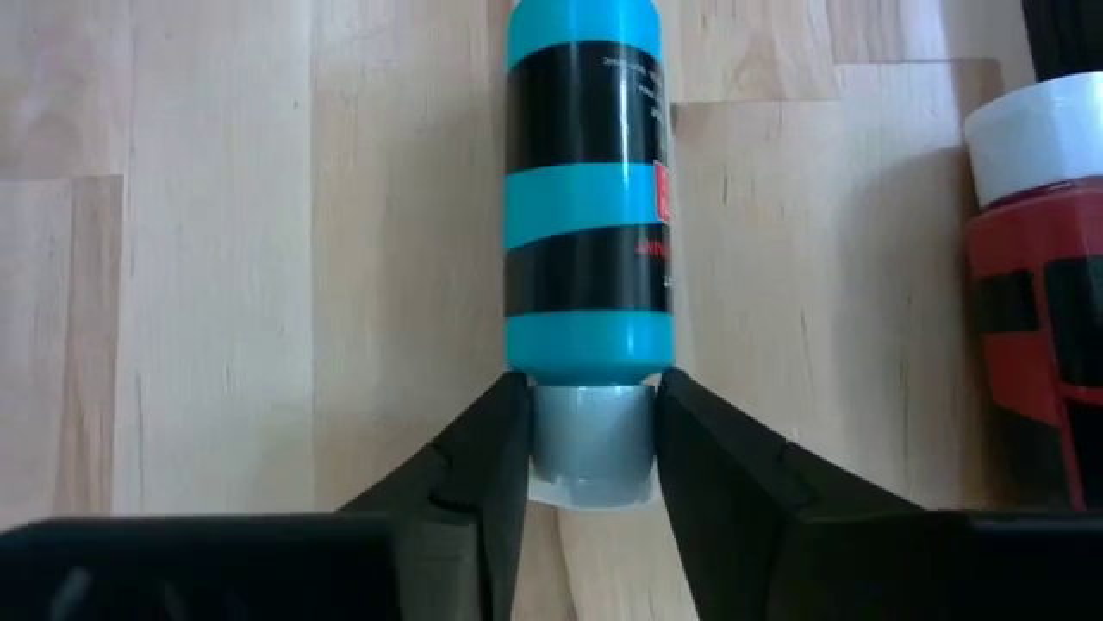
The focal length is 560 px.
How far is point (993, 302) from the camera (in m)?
0.12
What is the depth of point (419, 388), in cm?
13.1
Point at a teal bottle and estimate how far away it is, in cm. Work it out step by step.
Position in the image: (586, 190)
Edges: (506, 255), (669, 252)
Apparent span = sqrt((669 - 506)**2 + (255 - 252)**2) = 163 px
Actual span ~ 3.0 cm
Depth = focal length * actual span / apparent span = 560 * 3.0 / 163 = 10.3 cm
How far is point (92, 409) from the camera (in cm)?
12.7
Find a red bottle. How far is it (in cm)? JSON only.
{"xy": [1040, 275], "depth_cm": 11.2}
